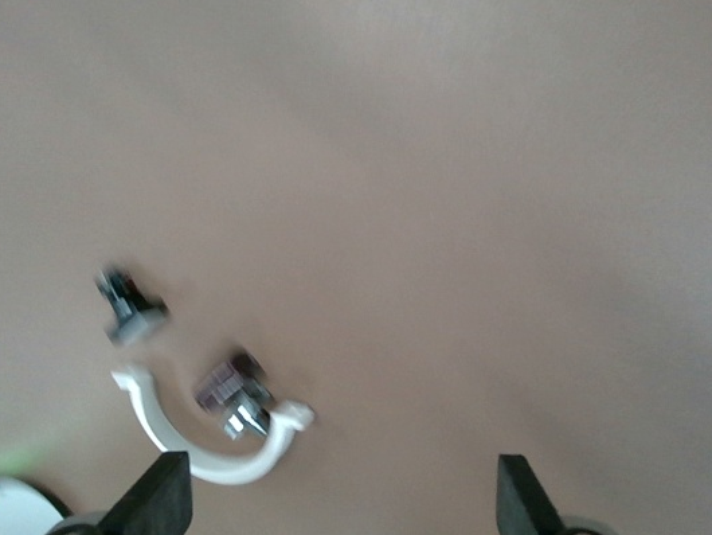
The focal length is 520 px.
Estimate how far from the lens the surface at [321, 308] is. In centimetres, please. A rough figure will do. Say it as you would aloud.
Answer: Forty-four centimetres.
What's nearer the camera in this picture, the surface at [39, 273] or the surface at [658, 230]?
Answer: The surface at [658, 230].
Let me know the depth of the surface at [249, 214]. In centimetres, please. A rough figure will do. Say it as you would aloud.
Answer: Forty-three centimetres.
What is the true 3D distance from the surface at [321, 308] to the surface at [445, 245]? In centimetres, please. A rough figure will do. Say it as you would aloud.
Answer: Twelve centimetres.
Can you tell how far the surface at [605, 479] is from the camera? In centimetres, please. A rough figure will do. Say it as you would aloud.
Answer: Forty centimetres.
